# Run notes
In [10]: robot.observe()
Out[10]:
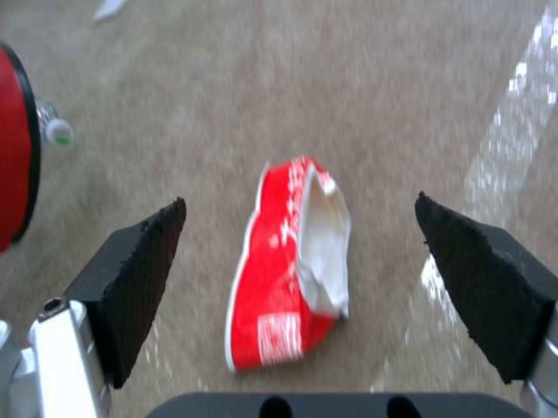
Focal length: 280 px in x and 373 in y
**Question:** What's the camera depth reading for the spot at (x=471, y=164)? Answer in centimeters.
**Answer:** Relative to the camera, the spot at (x=471, y=164) sits at a depth of 27.8 cm.

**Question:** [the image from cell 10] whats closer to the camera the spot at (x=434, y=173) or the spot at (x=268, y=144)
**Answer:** In the depth comparison of the spot at (x=434, y=173) and the spot at (x=268, y=144), the closer one is the spot at (x=434, y=173).

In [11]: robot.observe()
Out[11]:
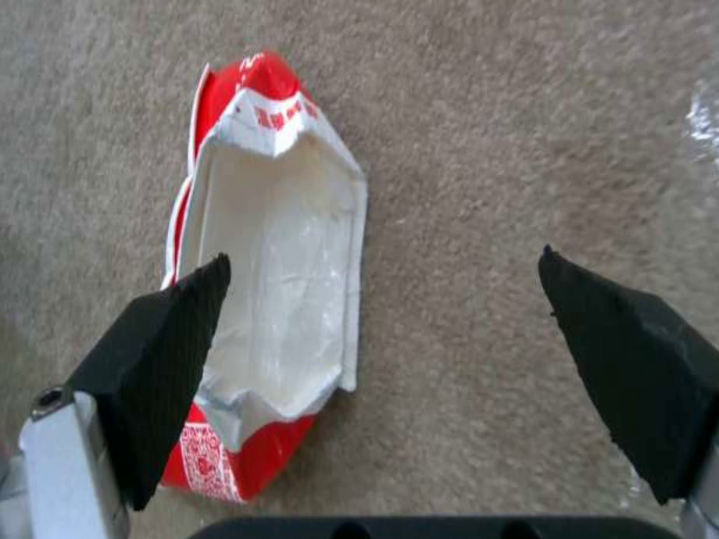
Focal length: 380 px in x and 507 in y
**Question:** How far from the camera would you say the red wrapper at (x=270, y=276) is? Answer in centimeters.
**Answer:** The distance from the camera to the red wrapper at (x=270, y=276) is 16.0 cm.

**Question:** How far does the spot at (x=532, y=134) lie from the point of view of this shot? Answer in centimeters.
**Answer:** The z-distance from the camera to the spot at (x=532, y=134) is 16.3 cm.

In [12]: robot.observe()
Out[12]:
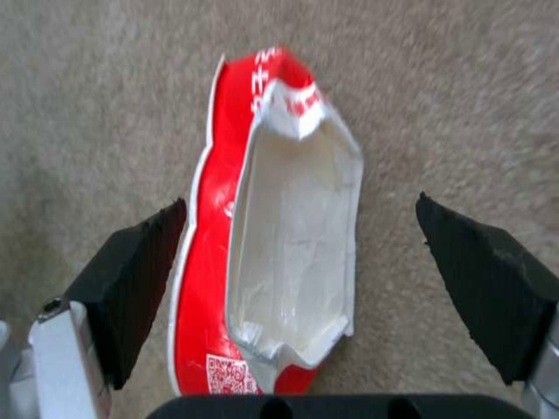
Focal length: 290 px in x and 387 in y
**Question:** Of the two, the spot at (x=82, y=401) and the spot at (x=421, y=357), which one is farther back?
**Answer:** Out of the spot at (x=82, y=401) and the spot at (x=421, y=357), the one further from the camera is the spot at (x=421, y=357).

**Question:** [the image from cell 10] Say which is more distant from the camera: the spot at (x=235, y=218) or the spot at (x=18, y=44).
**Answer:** Of the spot at (x=235, y=218) and the spot at (x=18, y=44), the one sitting further away is the spot at (x=18, y=44).

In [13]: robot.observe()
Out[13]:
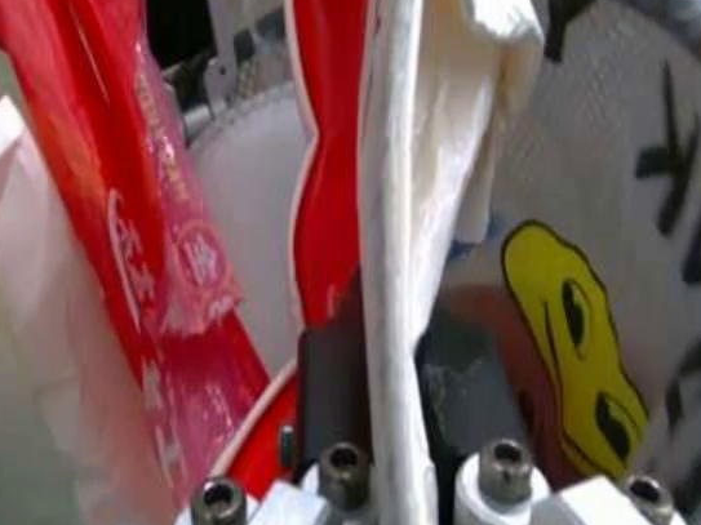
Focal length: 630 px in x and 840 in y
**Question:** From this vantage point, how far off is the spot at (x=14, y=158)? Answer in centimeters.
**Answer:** The estimated depth of the spot at (x=14, y=158) from the camera is 16.3 cm.

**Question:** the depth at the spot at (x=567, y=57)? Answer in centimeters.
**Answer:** From where the picture was taken, the spot at (x=567, y=57) is about 19.0 cm away.

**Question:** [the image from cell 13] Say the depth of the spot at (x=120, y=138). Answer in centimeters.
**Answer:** Along the camera's viewing axis, the spot at (x=120, y=138) is 17.0 cm out.

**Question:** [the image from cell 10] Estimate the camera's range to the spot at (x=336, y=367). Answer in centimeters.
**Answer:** Relative to the camera, the spot at (x=336, y=367) sits at a depth of 22.2 cm.

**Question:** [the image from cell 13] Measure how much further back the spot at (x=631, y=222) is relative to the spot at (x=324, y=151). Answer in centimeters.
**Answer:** The distance from the camera to the spot at (x=631, y=222) exceeds that to the spot at (x=324, y=151) by 3.2 cm.

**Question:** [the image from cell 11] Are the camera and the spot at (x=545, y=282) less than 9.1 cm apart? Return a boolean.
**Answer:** false

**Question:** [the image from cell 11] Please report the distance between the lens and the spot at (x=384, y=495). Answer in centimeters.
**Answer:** The depth at the spot at (x=384, y=495) is 15.9 cm.

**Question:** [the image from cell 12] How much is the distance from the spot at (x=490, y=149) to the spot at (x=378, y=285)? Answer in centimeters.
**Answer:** The 3D distance between the spot at (x=490, y=149) and the spot at (x=378, y=285) comes to 7.6 cm.

